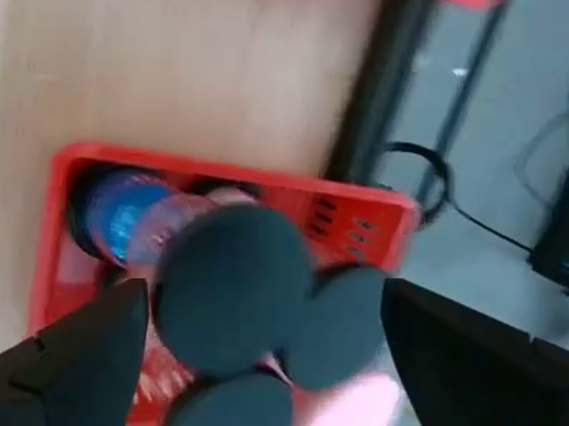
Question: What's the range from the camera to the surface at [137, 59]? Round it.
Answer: approximately 18 centimeters

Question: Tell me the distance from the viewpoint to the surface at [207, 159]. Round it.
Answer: approximately 21 centimeters

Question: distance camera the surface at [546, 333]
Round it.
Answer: approximately 239 centimeters

